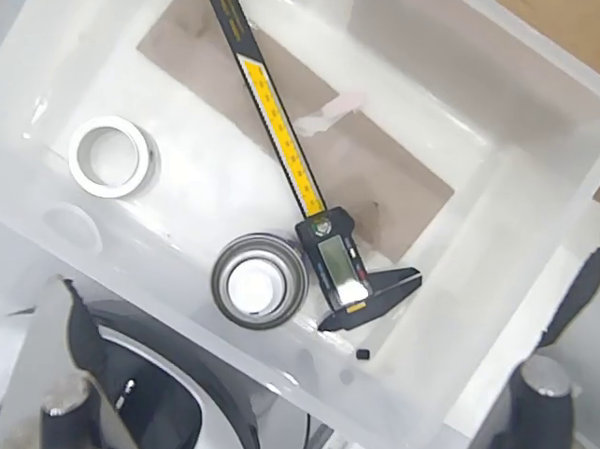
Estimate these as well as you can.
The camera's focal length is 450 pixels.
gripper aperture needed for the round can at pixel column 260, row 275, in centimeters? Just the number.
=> 4.0
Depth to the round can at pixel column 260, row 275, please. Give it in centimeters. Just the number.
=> 18.2
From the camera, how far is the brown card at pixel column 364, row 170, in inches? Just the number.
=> 11.3
